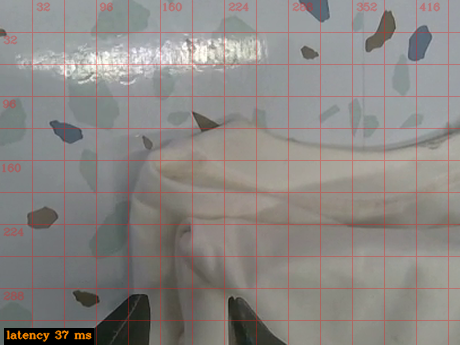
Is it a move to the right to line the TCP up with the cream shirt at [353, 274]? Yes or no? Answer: yes
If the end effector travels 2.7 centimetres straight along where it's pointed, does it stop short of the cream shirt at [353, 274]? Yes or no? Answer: no
